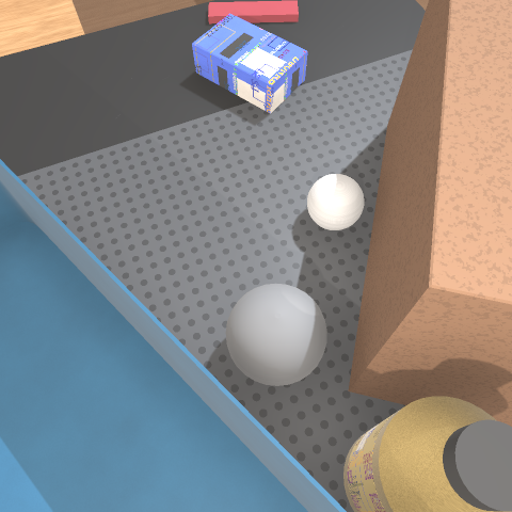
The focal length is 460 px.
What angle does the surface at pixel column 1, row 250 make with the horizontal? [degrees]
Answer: 0 degrees.
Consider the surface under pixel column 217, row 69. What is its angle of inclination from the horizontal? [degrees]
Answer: 90 degrees.
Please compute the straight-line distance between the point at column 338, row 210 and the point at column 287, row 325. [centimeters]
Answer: 11.4 centimeters.
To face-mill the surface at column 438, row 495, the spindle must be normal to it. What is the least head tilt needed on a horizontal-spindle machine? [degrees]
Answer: 34 degrees.
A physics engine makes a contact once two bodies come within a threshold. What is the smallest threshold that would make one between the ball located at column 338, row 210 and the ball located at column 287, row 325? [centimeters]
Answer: 6.8 centimeters.
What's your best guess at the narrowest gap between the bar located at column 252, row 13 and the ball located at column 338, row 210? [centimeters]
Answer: 24.0 centimeters.
